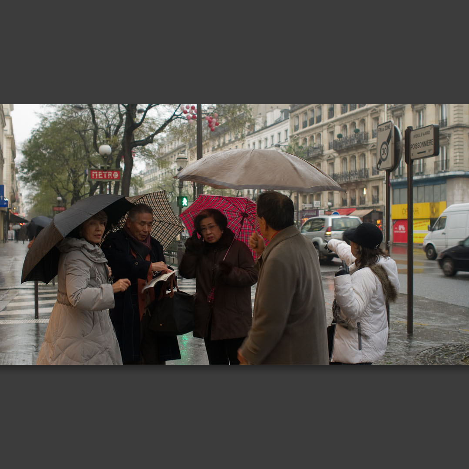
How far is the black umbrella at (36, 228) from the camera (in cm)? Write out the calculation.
Edge pixels: (28, 240), (51, 218)
Real span ≈ 34.9 cm
Span in the image = √((51 − 28)² + (240 − 218)²) = 32 px
Focal length ≈ 580 px
Distance from the camera = focal length × real span ÷ span in the image = 580 × 34.9 ÷ 32 = 632.6 cm
